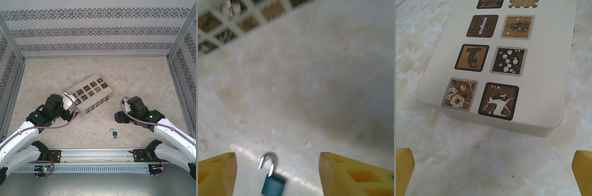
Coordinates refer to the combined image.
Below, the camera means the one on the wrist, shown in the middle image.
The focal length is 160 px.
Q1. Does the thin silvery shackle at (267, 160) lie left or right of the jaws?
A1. My answer: left.

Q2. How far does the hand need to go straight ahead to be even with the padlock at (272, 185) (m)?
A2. Roughly 0.057 m.

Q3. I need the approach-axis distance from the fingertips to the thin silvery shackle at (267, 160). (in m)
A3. Around 0.082 m to go.

